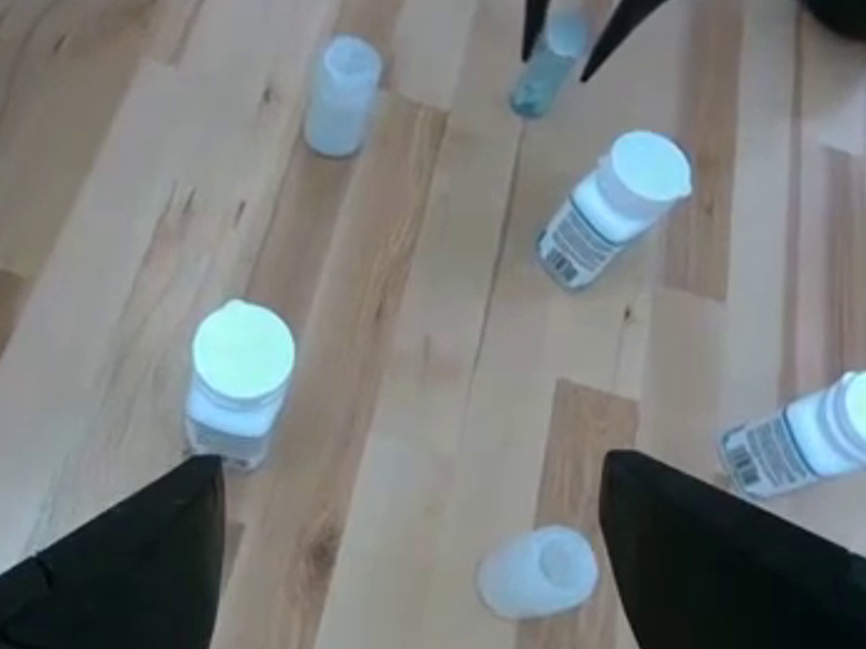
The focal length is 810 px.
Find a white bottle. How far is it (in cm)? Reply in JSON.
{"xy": [640, 180], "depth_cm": 36.8}
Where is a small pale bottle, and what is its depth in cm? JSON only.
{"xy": [562, 43], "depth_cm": 43.2}
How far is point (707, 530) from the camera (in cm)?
8.0
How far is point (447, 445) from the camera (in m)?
0.394
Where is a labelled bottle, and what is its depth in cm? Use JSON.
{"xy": [245, 338], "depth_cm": 30.6}
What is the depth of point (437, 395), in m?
0.403
